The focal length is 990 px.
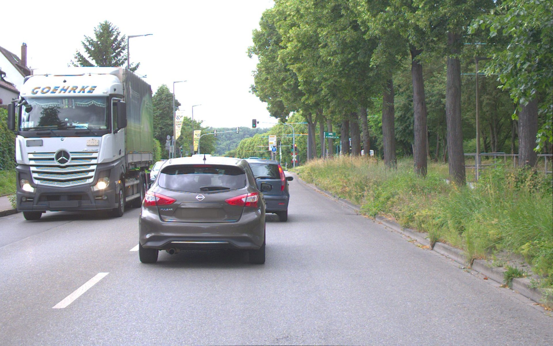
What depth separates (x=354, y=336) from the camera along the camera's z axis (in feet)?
28.1

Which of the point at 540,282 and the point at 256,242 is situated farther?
the point at 256,242

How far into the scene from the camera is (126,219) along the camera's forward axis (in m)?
24.2

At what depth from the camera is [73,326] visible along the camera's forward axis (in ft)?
28.9

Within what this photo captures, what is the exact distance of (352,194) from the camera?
3534 centimetres

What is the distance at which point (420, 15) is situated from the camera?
20388 millimetres

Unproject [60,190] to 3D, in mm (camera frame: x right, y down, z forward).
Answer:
(-5407, 524, 24914)

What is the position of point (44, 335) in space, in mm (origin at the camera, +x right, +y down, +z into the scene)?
(-1971, 1409, 8466)

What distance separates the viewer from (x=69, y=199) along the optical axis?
24.9 meters

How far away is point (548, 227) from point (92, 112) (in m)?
16.9

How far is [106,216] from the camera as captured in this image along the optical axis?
84.6 ft

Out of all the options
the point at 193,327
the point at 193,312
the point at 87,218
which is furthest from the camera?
the point at 87,218

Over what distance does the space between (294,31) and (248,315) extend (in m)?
35.0

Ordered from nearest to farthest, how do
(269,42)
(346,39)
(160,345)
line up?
(160,345)
(346,39)
(269,42)

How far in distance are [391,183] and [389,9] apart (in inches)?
269

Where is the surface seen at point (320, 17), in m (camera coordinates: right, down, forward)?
(1.73, -5.63, 36.86)

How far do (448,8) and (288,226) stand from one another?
18.8ft

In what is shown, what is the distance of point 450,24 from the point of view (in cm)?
2388

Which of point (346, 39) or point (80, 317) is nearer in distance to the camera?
point (80, 317)

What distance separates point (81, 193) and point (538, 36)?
46.2 feet

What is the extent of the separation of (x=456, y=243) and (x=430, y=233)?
2.51 meters

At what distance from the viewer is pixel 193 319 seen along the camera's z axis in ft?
30.3

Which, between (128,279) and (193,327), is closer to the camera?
(193,327)
